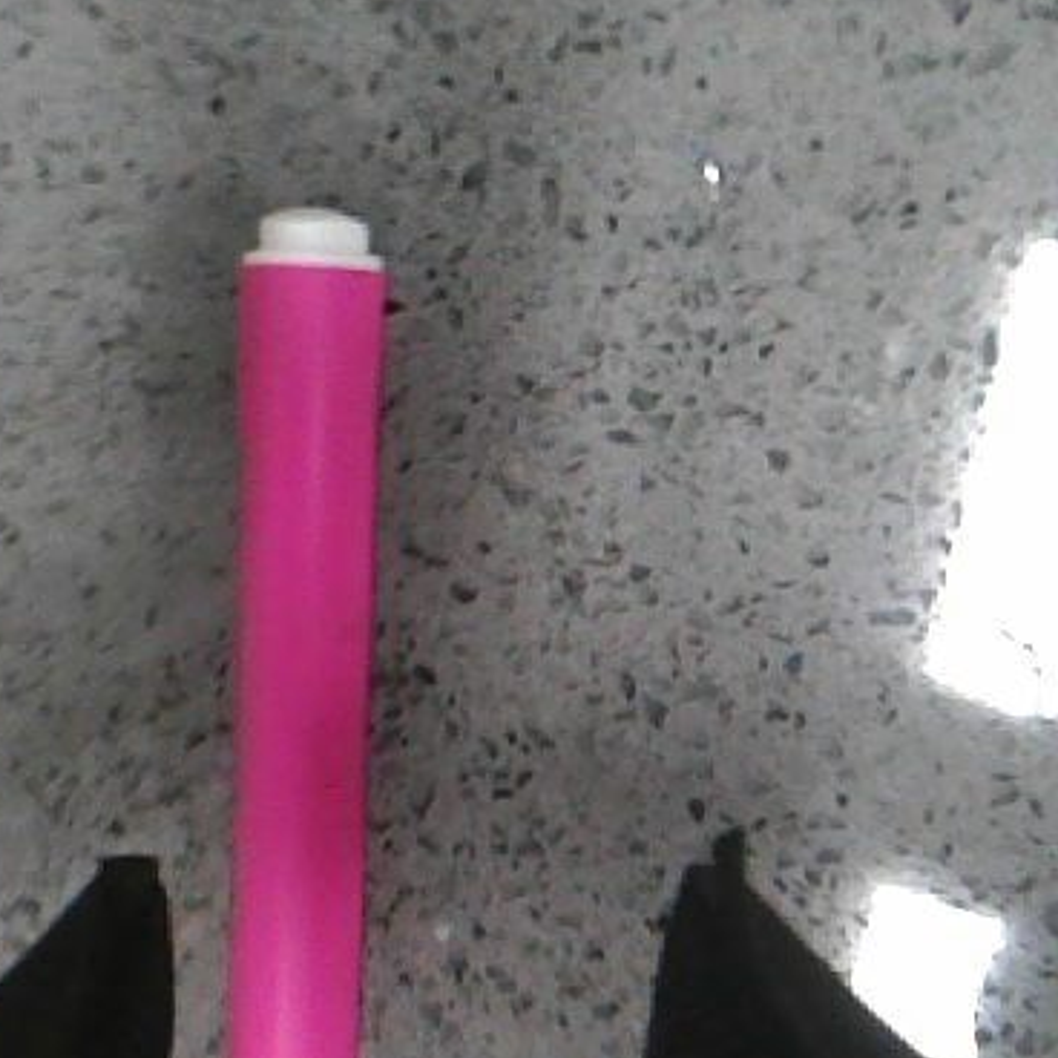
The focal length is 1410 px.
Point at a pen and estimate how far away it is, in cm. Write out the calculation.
Pixel: (306, 677)
Opposite edges: (238, 758), (367, 761)
Span in pixels = sqrt((367 - 238)^2 + (761 - 758)^2) = 129 px
Real span ≈ 1.5 cm
Depth = focal length * real span / span in pixels = 1410 * 1.5 / 129 = 16.4 cm
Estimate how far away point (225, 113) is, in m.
0.167
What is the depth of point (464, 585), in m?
0.167
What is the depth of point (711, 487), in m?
0.160
